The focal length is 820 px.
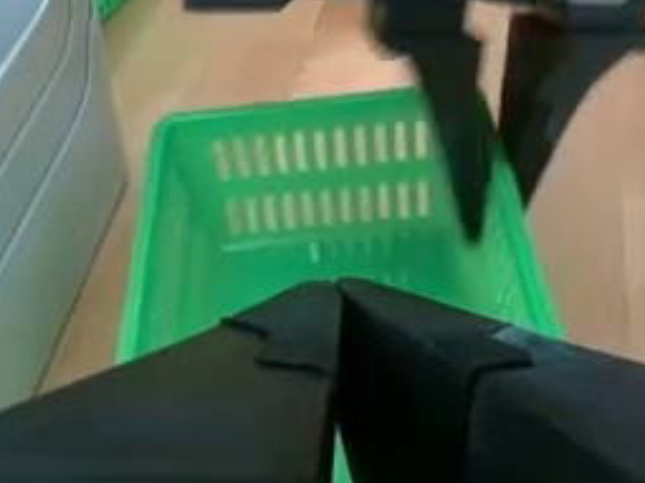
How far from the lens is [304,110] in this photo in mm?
287

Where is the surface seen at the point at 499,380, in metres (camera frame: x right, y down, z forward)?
(0.013, 0.010, 0.063)

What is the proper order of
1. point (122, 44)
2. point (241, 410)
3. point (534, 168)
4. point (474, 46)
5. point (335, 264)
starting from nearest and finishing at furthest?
point (241, 410) < point (474, 46) < point (534, 168) < point (335, 264) < point (122, 44)

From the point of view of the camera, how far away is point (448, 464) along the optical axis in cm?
7.0

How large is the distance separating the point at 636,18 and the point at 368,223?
12.2cm

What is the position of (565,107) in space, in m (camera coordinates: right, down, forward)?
(0.074, -0.041, 0.255)

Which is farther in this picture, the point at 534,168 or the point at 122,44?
the point at 122,44

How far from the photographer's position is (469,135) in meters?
0.25

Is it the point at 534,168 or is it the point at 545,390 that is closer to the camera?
the point at 545,390

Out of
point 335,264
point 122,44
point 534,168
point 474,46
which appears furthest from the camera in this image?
point 122,44

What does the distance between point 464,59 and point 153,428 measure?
7.82 inches

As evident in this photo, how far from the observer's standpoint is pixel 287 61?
1.358 feet

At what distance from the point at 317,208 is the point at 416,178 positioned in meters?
0.04

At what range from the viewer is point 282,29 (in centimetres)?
43.7

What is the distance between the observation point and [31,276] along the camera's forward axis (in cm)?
27.4

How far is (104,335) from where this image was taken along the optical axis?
0.30 m

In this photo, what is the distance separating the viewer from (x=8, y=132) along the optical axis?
24.7cm

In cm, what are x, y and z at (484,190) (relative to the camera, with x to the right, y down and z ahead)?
(5.0, -1.6, 26.2)

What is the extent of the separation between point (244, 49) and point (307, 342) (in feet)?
1.23

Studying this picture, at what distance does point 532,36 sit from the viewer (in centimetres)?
25.1

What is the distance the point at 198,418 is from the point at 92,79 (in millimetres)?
271

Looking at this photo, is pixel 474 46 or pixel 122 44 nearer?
pixel 474 46

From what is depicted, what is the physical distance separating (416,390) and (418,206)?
239mm
